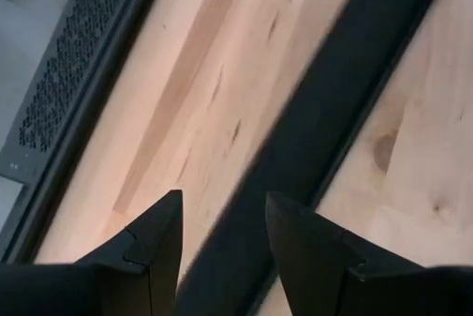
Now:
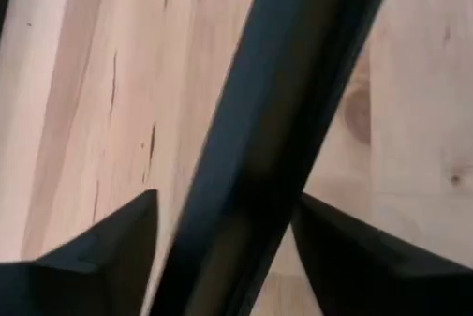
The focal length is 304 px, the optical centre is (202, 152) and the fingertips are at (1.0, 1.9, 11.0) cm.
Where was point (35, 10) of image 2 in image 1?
[170, 15]
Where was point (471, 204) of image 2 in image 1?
[441, 227]
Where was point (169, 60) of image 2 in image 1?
[262, 79]
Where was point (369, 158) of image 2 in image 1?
[383, 182]
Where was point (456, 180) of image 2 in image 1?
[437, 210]
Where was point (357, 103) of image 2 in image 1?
[384, 143]
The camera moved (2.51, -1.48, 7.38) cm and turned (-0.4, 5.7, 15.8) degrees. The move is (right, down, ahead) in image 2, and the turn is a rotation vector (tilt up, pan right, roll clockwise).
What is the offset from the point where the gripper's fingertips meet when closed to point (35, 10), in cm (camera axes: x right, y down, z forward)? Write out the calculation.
Match in image 1: (170, 15)
Lens distortion: small
Corrected for the turn = (170, 15) rotated by (0.4, -5.7, -15.8) degrees = (102, 28)
Shift in x = 102 - 35 = 67 px
Pixels from centre = 102 - 202 = -100 px
Depth = (focal length * move right - pixels from centre * move ahead) / shift = (304 * 2.51 - (-100) * 7.38) / 67 = (763.04 - (-738)) / 67 = 1501.04 / 67 = 22.4 cm
Right of the camera ~ -12.5 cm
Down from the camera ~ -10.6 cm
Offset = (right, down, depth) - fingertips = (-12.5, -10.6, 22.4) - (1.0, 1.9, 11.0) = (-13.5, -12.5, 11.4) cm
If I closed now, would that point be between the fingertips? no
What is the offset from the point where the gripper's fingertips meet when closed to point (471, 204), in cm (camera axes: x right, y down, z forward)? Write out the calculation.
Match in image 1: (441, 227)
Lens distortion: small
Corrected for the turn = (441, 227) rotated by (0.4, -5.7, -15.8) degrees = (406, 161)
Shift in x = 406 - 471 = -65 px
Pixels from centre = 406 - 202 = 204 px
Depth = (focal length * move right - pixels from centre * move ahead) / shift = (304 * 2.51 - 204 * 7.38) / (-65) = (763.04 - 1505.52) / (-65) = -742.48 / (-65) = 11.4 cm
Right of the camera = (x - centre x) * depth / focal length = (471 - 202) * 11.4 / 304 = 10.1 cm
Down from the camera = (y - centre y) * depth / focal length = (204 - 152) * 11.4 / 304 = 2.0 cm
Offset = (right, down, depth) - fingertips = (10.1, 2.0, 11.4) - (1.0, 1.9, 11.0) = (9.1, 0.1, 0.4) cm
If I closed now, would that point be between the fingertips? no
